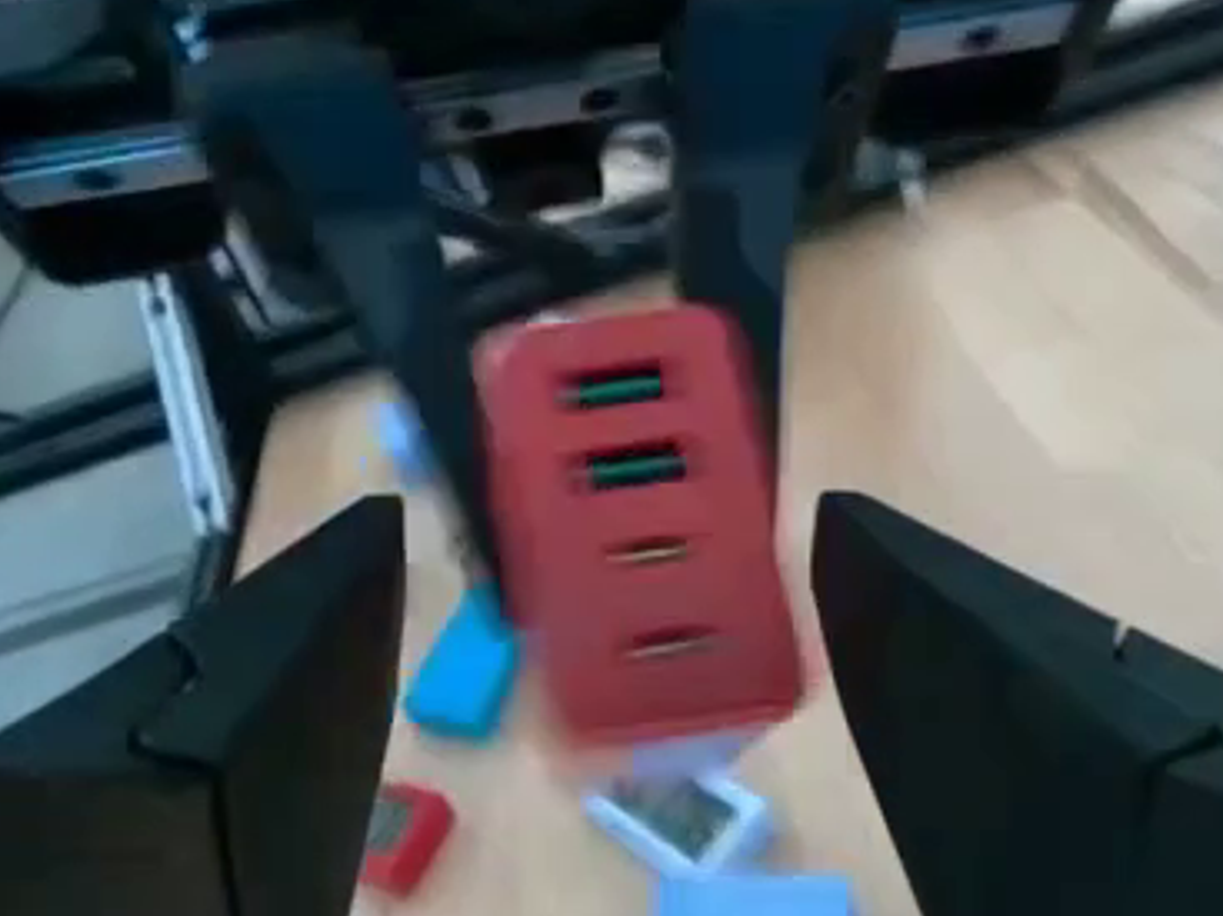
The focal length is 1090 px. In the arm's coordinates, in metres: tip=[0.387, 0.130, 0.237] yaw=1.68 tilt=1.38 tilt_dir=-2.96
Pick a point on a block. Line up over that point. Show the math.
Block: pixel (628, 527)
Where the gripper would land: (625, 541)
Gap right in the image ≈ 0.000 m
Gap up in the image ≈ 0.002 m
Image right, in the arm's axes = (cos(yaw), sin(yaw)) = (cos(1.68), sin(1.68)) = (-0.109, 0.994)
Image up, in the arm's axes = (-sin(yaw), cos(yaw)) = (-0.994, -0.109)
Move = gap right × image right + gap up × image up = 0.000 × (-0.109, 0.994) + 0.002 × (-0.994, -0.109) = (-0.002, 0.000) m
Target = tip + move = (0.387, 0.130) + (-0.002, 0.000) = (0.385, 0.130) m
Length of the move = √((-0.002)² + 0.000²) = 0.002 m
Lined up before moving (within 0.02 m)? 0.002 < 0.02, so yes
